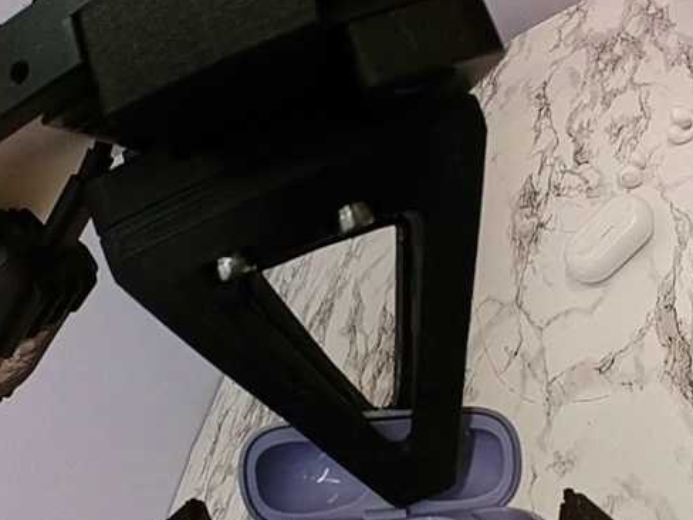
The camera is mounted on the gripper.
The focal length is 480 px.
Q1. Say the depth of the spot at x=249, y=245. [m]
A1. About 0.075m.

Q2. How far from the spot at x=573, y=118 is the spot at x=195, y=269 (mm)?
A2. About 403mm.

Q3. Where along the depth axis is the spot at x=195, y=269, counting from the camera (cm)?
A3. About 7.5cm.

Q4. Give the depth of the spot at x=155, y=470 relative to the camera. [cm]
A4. About 60.6cm.

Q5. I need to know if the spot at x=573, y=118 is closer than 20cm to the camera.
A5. No.

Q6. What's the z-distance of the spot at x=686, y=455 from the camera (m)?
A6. About 0.171m.

